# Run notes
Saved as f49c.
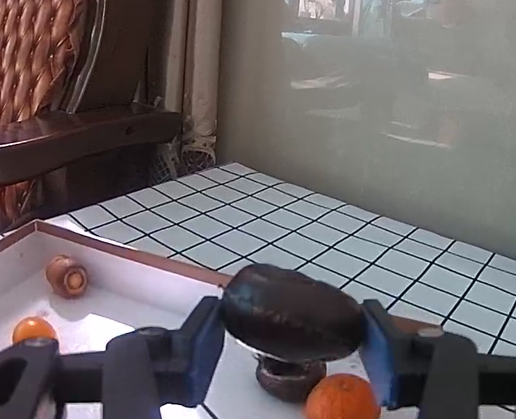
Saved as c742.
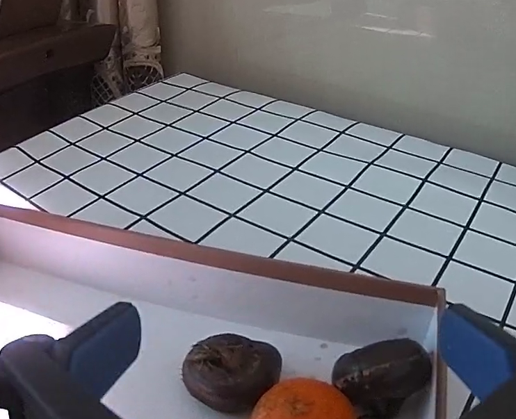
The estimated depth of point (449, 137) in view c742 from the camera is 0.466 m.
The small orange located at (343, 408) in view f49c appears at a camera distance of 0.269 m.
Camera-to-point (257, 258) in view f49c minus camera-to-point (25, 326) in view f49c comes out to 0.174 m.
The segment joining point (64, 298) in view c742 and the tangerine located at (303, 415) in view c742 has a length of 0.160 m.
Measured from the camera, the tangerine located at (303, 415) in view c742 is 0.182 m away.
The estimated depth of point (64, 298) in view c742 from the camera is 0.278 m.
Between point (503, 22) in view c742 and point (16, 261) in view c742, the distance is 0.416 m.
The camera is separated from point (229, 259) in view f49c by 0.479 m.
